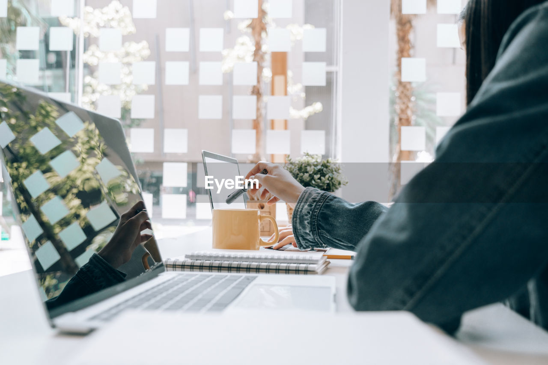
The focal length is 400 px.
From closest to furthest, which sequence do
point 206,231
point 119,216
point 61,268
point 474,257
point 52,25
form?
point 474,257
point 61,268
point 119,216
point 206,231
point 52,25

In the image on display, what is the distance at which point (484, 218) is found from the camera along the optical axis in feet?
1.20

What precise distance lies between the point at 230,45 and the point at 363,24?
26.3 inches

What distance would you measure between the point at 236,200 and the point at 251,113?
0.84m

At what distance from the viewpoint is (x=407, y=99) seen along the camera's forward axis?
1.96m

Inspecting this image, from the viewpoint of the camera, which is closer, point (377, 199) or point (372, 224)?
point (372, 224)

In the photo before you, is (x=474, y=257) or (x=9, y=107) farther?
(x=9, y=107)

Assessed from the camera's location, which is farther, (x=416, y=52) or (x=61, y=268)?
(x=416, y=52)

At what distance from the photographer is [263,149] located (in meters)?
2.07

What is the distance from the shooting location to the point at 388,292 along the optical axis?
0.38 m

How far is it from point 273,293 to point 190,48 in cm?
181

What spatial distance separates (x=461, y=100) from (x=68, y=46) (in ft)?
6.49

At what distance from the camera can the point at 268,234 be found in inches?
56.9

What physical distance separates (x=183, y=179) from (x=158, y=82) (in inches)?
20.4

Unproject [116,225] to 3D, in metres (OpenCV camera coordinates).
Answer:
(-0.23, 0.06, 0.60)

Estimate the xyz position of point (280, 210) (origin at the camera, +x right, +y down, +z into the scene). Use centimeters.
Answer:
(3, 14, 208)

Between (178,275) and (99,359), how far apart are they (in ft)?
1.40

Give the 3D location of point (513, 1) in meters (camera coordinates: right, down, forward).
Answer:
(0.31, -0.24, 0.52)

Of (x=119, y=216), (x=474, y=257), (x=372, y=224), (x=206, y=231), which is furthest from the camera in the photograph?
(x=206, y=231)

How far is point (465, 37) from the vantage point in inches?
24.5

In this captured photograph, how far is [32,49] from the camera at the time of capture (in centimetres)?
198

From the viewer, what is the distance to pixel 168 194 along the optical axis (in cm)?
212

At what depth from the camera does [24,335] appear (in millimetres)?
380
